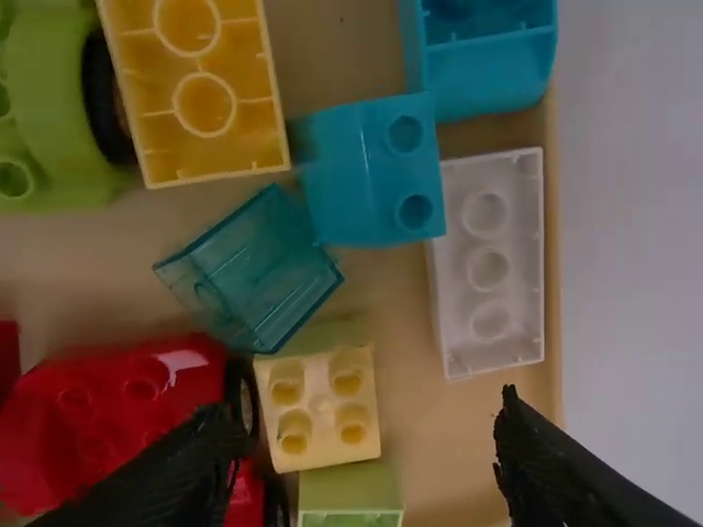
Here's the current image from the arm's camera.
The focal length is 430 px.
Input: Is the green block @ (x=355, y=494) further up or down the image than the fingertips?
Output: down
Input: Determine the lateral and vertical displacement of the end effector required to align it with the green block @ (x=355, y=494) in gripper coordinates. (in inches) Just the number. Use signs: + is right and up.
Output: -0.1, -2.0
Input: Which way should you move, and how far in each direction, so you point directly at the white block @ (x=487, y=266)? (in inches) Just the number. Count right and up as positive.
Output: 1.4, 0.8
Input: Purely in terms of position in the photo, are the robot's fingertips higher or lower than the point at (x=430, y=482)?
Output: higher
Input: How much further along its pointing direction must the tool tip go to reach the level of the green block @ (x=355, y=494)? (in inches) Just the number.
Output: 0.8
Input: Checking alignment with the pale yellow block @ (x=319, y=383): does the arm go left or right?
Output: left
